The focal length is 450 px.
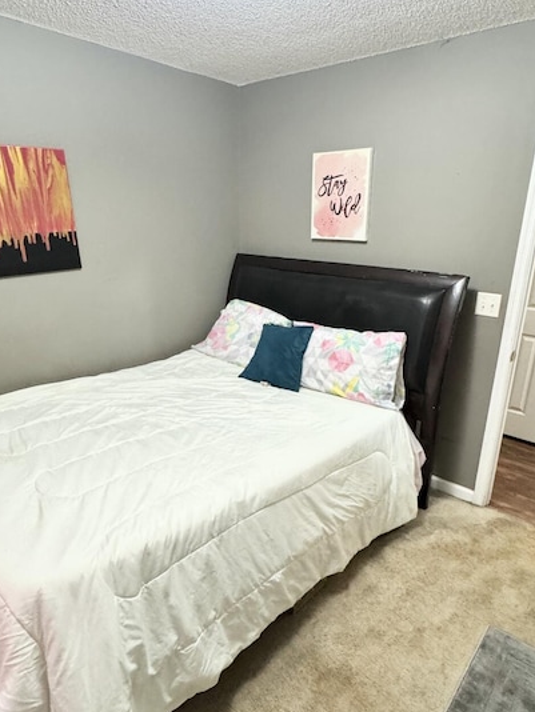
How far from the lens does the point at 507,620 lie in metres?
1.76

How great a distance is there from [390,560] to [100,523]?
144 cm

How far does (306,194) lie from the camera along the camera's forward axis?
2935 mm

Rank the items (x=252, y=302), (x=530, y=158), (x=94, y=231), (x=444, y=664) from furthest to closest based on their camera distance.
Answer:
(x=252, y=302) → (x=94, y=231) → (x=530, y=158) → (x=444, y=664)

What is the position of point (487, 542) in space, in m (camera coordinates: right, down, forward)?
(1.13, 0.95, 2.22)

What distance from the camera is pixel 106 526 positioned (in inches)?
50.4

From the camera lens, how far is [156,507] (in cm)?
137

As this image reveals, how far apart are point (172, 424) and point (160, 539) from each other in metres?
0.77

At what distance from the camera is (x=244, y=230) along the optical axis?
11.0 ft

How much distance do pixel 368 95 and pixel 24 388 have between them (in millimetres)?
2476

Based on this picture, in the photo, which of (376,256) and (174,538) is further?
(376,256)

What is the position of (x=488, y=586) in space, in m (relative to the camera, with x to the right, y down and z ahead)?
(0.99, 1.03, 1.94)

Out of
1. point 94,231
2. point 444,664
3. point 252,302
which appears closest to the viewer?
point 444,664

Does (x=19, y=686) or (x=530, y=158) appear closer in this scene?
(x=19, y=686)

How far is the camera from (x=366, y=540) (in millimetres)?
1992

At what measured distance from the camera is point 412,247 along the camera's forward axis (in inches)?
99.9

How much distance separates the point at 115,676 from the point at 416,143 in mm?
2614

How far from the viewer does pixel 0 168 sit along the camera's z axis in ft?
7.34

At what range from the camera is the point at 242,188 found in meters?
3.31

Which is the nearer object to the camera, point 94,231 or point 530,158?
point 530,158

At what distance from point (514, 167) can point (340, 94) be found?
109 centimetres

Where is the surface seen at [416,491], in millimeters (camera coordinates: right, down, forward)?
(781, 708, 2287)

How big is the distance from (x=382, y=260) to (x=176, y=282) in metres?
1.37
